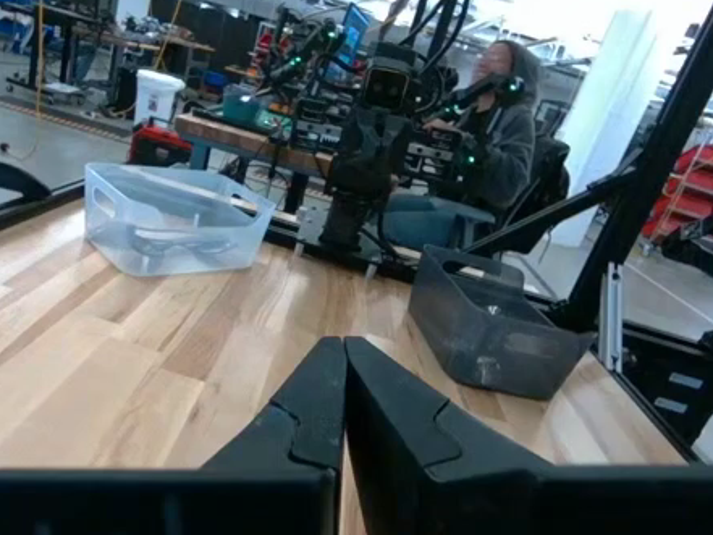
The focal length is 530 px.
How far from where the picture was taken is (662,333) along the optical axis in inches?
33.37

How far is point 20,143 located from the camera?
359.9 cm

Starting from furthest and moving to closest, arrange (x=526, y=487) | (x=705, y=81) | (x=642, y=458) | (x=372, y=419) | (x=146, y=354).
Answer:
1. (x=705, y=81)
2. (x=642, y=458)
3. (x=146, y=354)
4. (x=372, y=419)
5. (x=526, y=487)

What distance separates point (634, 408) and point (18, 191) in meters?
0.75

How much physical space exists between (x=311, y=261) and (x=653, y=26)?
16.185 feet

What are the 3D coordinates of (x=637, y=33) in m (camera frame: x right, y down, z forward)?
(2.295, -1.929, 4.564)

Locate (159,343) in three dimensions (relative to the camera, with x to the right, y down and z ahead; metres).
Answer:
(-0.166, 0.064, 0.424)

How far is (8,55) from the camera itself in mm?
5267

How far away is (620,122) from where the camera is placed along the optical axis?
186.47 inches

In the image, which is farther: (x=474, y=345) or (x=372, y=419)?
(x=474, y=345)

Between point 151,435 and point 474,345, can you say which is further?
point 474,345

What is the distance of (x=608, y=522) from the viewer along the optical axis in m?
0.04

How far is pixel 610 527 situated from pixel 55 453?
12.78 inches

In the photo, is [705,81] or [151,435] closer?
[151,435]

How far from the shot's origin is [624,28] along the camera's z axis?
4.57 metres

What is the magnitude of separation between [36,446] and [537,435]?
1.321 feet

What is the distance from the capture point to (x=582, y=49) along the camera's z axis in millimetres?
4841

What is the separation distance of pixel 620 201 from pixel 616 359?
21.0 cm

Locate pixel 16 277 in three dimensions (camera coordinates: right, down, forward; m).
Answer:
(-0.309, 0.009, 0.444)

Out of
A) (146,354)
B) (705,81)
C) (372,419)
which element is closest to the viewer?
(372,419)

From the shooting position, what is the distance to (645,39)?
4560 millimetres

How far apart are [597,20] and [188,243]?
5.17 m

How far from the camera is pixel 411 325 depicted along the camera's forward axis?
0.63m
